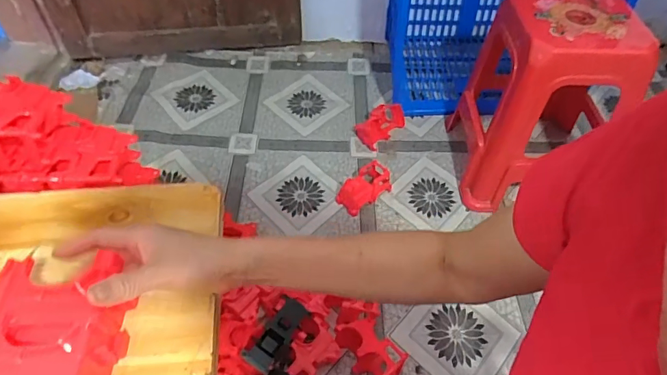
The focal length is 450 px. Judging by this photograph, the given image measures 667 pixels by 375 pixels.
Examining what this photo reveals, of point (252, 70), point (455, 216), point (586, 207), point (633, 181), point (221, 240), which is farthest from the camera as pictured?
point (252, 70)

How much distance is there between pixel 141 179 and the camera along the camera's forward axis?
2.687 feet

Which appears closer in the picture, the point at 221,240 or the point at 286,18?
the point at 221,240

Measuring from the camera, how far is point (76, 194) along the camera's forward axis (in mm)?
540

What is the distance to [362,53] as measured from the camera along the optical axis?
169.2 cm

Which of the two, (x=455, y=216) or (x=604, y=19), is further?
(x=455, y=216)

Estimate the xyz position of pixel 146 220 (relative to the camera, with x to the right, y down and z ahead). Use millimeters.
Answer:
(-207, 37, 517)

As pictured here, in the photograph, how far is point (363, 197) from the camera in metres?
1.202

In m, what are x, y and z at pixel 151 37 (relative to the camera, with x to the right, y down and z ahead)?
(-0.613, -0.510, 1.575)

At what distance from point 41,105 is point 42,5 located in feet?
3.400

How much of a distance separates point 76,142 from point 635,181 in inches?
29.72

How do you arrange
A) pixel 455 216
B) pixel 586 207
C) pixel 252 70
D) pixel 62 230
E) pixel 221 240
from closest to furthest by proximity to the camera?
pixel 586 207 → pixel 221 240 → pixel 62 230 → pixel 455 216 → pixel 252 70

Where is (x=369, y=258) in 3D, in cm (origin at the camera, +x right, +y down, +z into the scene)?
(3.5, 6.7, 42.6)

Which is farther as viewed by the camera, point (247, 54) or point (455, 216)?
point (247, 54)

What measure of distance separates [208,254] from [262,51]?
1399 millimetres

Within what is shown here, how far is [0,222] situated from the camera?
51.4cm

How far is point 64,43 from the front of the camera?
1558 mm

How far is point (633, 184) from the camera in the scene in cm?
22.2

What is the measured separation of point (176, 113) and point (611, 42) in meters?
1.229

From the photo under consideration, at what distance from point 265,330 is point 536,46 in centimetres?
81.2

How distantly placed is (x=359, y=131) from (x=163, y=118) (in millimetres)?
610

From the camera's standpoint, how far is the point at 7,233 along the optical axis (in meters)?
0.506

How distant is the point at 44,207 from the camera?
527 mm
